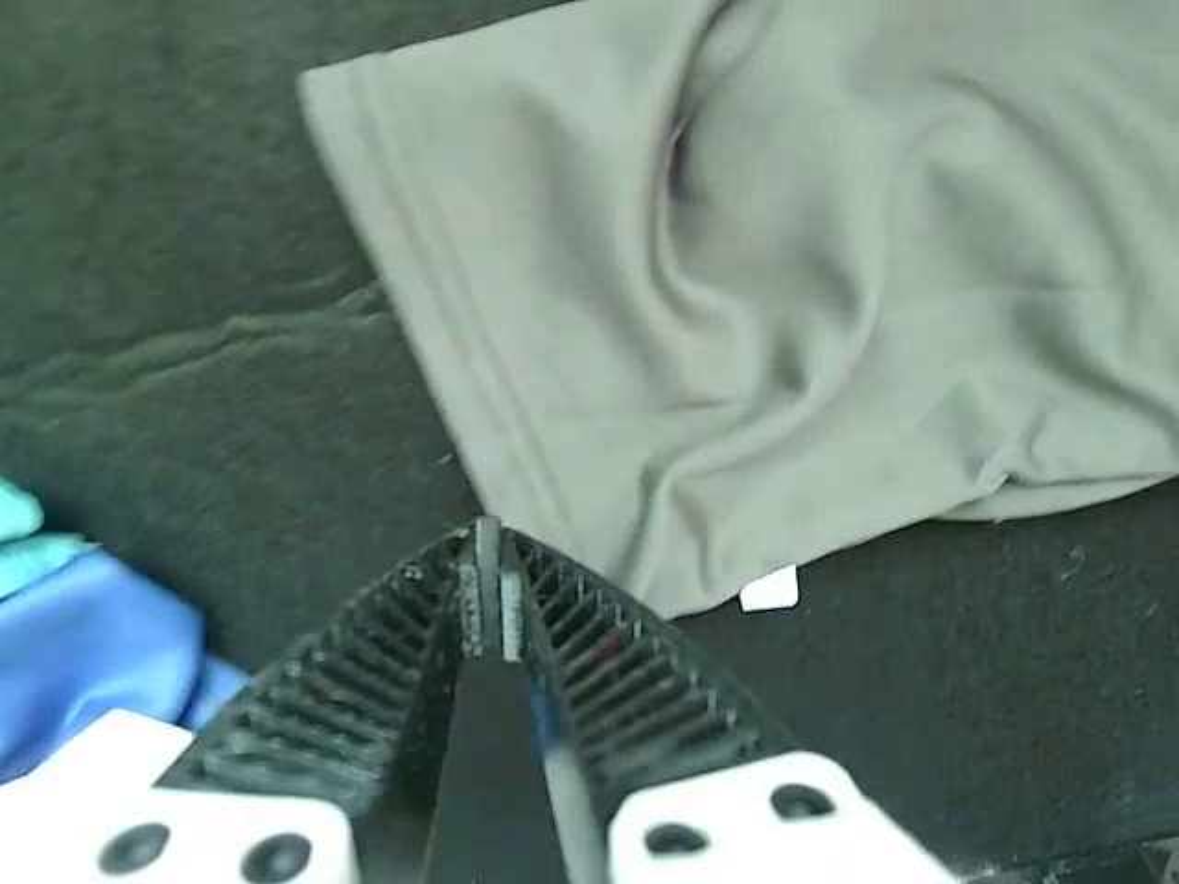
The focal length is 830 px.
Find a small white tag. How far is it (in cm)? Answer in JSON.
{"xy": [772, 592], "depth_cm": 24.0}
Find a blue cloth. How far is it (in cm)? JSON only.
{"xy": [74, 643], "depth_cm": 22.5}
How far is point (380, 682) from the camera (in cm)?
9.7
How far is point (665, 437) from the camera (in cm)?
22.3
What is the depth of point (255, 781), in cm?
8.1
